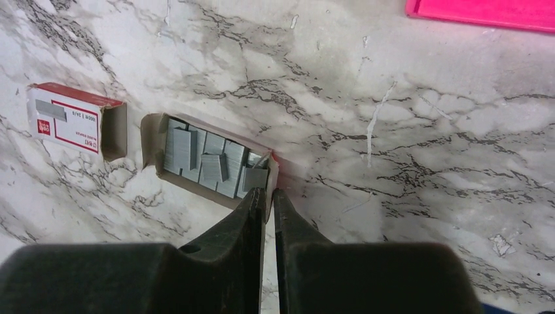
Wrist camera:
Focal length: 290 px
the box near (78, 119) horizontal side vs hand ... Left
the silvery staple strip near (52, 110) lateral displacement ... 14.7 cm left
